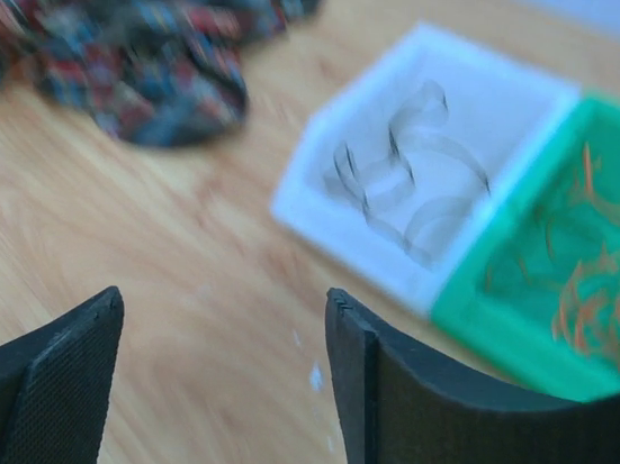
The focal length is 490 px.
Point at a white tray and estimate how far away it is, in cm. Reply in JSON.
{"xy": [475, 106], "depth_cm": 35.6}
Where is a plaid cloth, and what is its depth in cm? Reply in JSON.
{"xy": [134, 35], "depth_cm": 40.1}
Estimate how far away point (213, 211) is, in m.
0.364
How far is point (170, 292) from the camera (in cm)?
32.7
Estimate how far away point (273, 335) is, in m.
0.306
